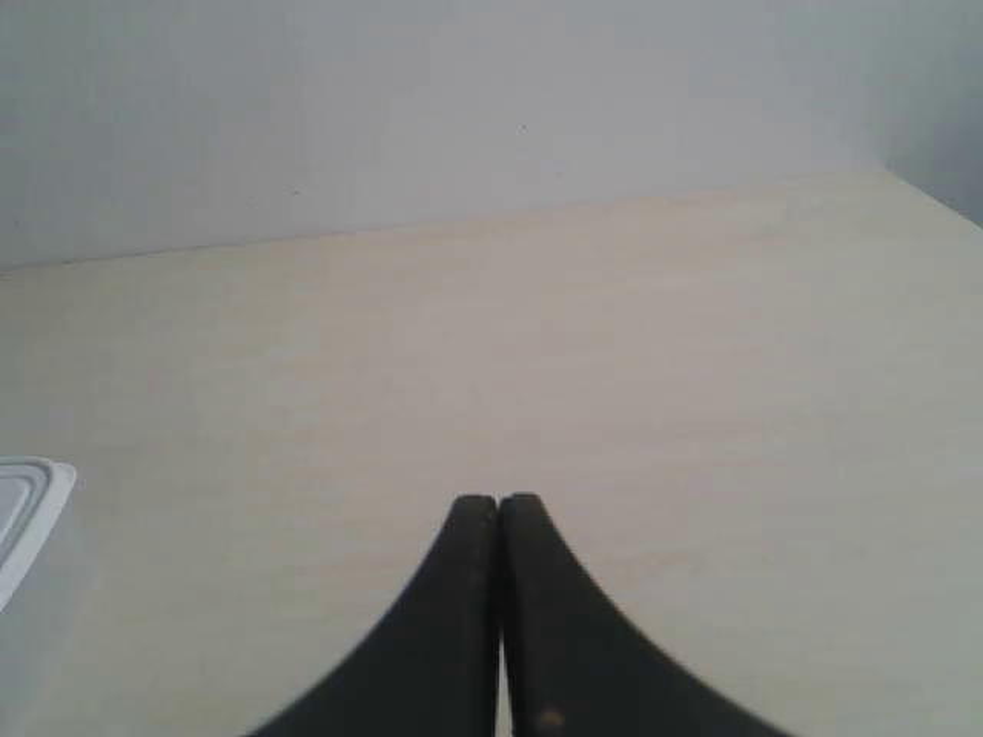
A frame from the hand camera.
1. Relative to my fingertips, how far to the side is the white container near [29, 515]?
left by 19.4 centimeters
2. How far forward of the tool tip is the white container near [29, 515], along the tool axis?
about 17.8 centimeters
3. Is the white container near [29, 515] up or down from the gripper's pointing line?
down
